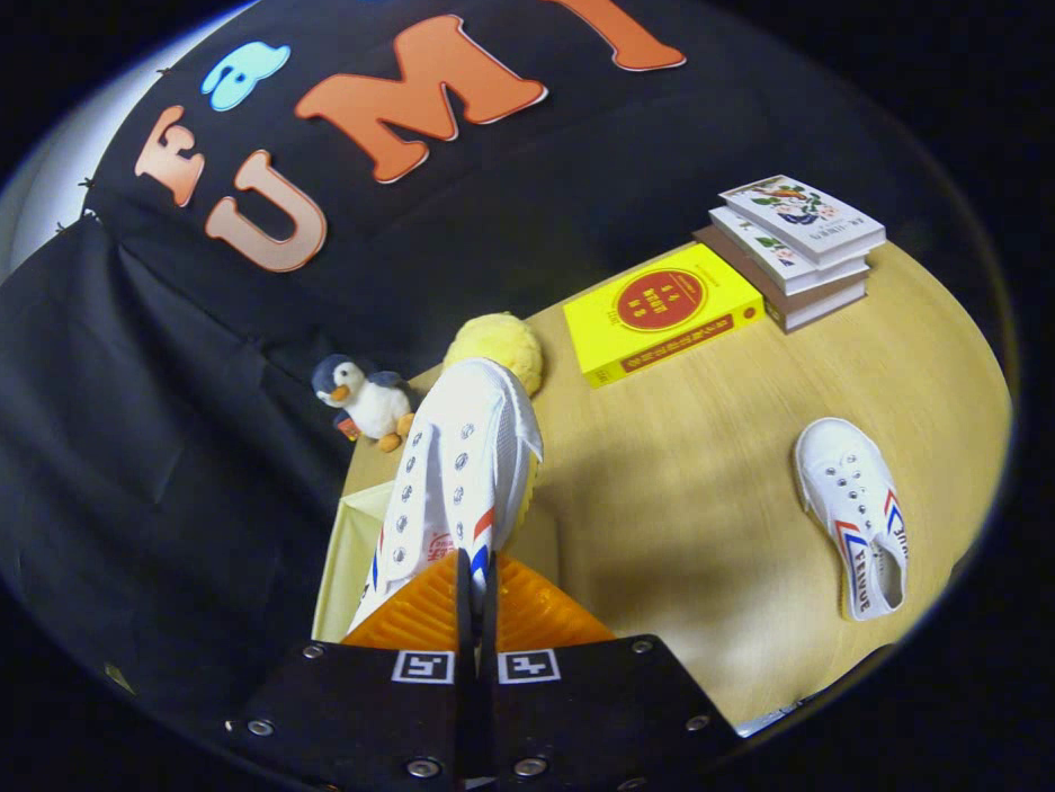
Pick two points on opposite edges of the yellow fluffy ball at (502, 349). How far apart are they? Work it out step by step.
True span: about 12.7 cm
Endpoints: (455, 337), (542, 360)
Apparent span = sqrt((542 - 455)^2 + (360 - 337)^2) = 90 px
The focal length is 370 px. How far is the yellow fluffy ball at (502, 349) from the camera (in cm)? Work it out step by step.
Depth = focal length * true span / apparent span = 370 * 12.7 / 90 = 52.2 cm
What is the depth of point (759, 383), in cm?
32.3
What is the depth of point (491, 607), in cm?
9.8
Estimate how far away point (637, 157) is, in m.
0.443
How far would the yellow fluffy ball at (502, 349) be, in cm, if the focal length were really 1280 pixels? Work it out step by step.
Depth = focal length * true span / apparent span = 1280 * 12.7 / 90 = 180.6 cm
